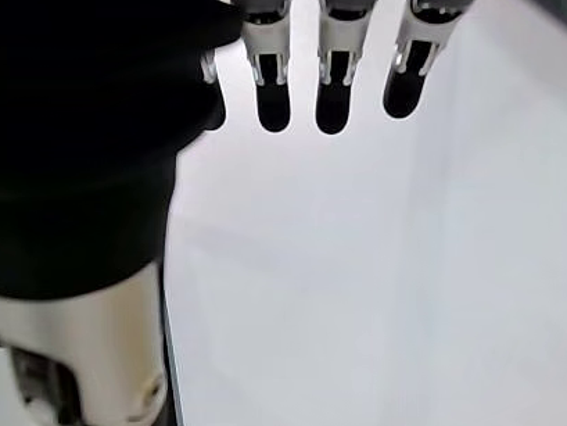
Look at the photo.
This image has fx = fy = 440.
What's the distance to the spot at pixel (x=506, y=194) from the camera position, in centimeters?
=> 40.2 cm
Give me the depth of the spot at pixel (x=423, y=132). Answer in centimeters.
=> 47.1 cm
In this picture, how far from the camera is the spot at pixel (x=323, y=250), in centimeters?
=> 49.5 cm
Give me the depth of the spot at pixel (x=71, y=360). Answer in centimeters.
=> 6.2 cm
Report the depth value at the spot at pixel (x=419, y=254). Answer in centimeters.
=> 43.1 cm
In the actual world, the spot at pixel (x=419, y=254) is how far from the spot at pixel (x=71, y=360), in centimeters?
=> 40.3 cm
